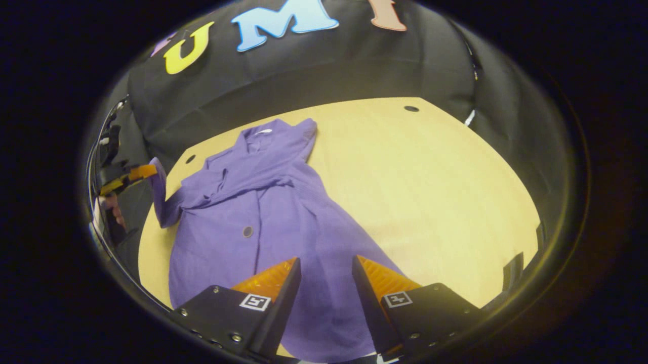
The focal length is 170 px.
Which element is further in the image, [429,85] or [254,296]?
[429,85]

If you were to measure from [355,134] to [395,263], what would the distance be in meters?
0.328

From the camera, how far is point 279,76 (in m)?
0.417

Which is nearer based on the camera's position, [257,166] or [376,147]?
[257,166]

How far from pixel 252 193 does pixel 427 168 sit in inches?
12.90

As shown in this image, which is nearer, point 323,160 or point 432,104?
point 323,160

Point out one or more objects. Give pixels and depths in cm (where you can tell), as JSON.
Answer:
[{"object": "purple buttoned garment", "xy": [273, 212], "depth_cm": 24.0}, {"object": "light wooden table", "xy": [420, 177], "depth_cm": 25.5}, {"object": "sleeve", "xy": [159, 197]}]

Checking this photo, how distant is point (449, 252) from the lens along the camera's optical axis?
15.8 centimetres

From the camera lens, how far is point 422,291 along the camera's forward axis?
62mm

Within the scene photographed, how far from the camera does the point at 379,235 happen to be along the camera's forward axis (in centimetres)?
20.2

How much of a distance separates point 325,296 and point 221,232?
201 mm

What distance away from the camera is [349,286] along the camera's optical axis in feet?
0.482

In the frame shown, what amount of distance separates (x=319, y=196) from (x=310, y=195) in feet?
0.046

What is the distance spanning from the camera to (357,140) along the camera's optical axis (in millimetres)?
355

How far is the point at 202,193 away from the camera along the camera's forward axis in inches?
12.01

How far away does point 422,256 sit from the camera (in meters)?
0.167

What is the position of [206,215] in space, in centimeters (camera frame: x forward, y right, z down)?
(25.4, -23.3, 6.6)

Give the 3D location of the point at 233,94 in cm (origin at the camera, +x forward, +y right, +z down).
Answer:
(44.1, -34.2, -39.0)
